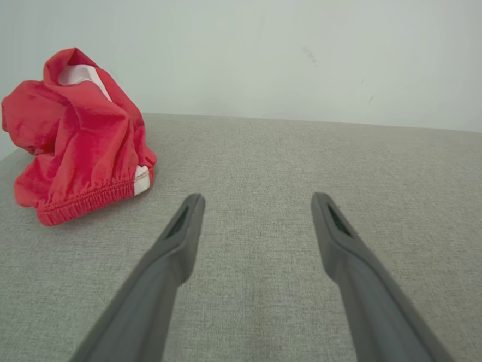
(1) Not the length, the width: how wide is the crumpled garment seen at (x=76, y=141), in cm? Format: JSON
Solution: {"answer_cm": 11.4}
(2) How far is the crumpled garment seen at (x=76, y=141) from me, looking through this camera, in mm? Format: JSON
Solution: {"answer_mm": 233}
